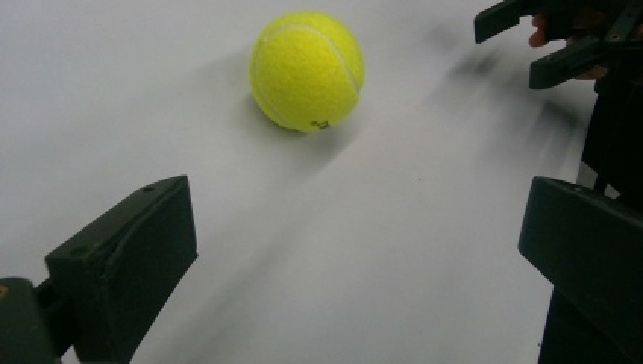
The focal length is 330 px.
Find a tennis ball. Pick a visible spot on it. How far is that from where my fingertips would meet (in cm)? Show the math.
Where the fingertips would meet: at (349, 204), depth ≈ 11.4 cm
Tennis ball: at (307, 61), depth ≈ 15.9 cm
Forward = object depth - fingertip depth = 15.9 - 11.4 = 4.5 cm
Right of the fingertips ≈ -1.7 cm
Down from the fingertips ≈ -6.6 cm
Straight-line distance = sqrt(forward^2 + right^2 + down^2) = sqrt(4.5^2 + (-1.7)^2 + (-6.6)^2) = 8.2 cm
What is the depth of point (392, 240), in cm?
19.5
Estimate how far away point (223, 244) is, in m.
0.162
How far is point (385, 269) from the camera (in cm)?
18.5
